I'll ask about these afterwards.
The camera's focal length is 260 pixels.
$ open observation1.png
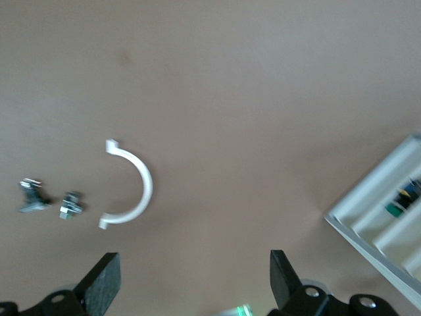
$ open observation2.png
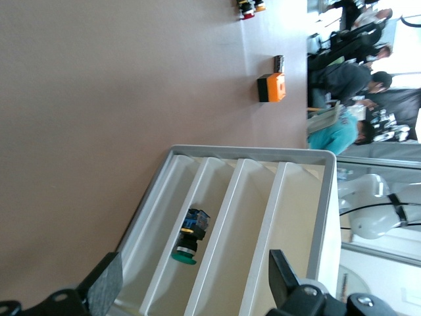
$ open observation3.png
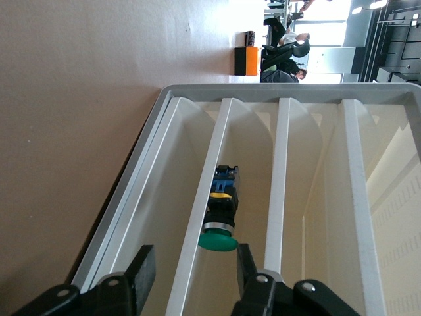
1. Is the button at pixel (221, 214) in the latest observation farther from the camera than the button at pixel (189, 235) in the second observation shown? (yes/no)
no
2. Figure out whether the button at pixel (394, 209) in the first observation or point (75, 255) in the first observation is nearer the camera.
the button at pixel (394, 209) in the first observation
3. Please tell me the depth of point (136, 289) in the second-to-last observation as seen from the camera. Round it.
38 cm
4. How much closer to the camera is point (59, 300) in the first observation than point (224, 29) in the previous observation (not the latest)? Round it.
52 cm
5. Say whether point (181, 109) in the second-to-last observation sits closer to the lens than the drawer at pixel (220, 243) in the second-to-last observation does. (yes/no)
no
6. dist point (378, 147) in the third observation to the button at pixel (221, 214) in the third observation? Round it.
21 cm
